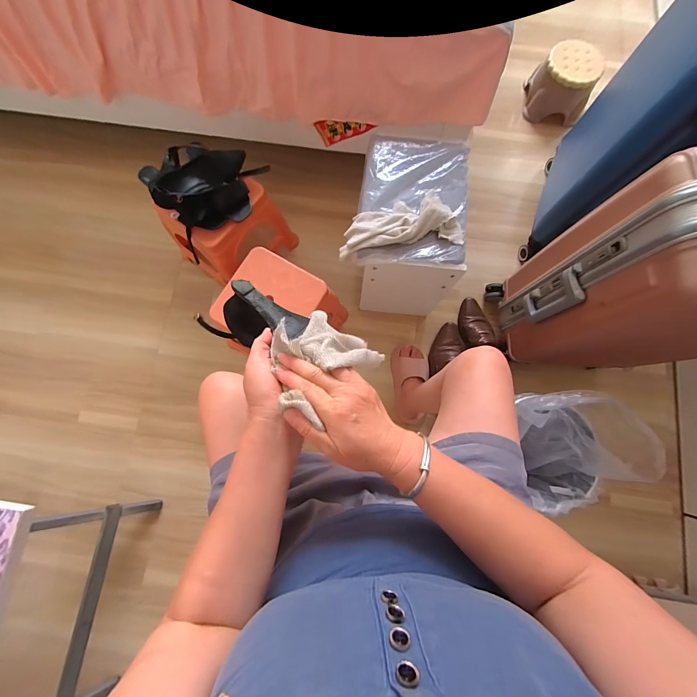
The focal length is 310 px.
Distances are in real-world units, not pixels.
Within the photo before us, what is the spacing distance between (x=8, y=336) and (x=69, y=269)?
0.935ft

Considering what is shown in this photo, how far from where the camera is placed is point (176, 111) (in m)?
0.917

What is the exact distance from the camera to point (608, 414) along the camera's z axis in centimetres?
62.7

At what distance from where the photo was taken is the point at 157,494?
963 millimetres

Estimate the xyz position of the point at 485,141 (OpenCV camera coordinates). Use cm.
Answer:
(55.6, -84.3, 125.1)

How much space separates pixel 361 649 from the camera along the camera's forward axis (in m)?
0.167

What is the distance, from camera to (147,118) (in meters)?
0.947

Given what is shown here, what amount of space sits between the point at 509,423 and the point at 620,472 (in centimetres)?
33.9

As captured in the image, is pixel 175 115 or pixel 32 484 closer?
pixel 175 115

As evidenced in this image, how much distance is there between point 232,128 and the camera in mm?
937

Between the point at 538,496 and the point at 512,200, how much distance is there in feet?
3.826

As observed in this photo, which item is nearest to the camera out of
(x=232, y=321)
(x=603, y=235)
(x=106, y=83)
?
(x=232, y=321)

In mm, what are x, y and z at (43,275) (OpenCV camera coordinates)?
(-1079, -259, 1087)

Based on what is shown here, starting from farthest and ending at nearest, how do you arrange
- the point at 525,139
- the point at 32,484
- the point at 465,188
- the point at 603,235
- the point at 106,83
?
1. the point at 525,139
2. the point at 32,484
3. the point at 106,83
4. the point at 465,188
5. the point at 603,235

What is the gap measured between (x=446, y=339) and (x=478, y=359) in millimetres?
464

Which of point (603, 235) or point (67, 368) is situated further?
point (67, 368)

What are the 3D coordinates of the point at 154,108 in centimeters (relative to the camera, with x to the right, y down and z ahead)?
(-57.9, -71.7, 91.8)

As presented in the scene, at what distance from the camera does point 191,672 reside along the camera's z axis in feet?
0.657

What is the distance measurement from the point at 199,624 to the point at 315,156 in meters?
1.215

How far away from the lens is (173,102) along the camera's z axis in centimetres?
89.2

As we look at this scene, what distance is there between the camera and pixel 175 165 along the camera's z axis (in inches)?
28.87

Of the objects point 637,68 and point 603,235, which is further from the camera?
point 637,68

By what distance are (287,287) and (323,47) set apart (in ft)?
1.860
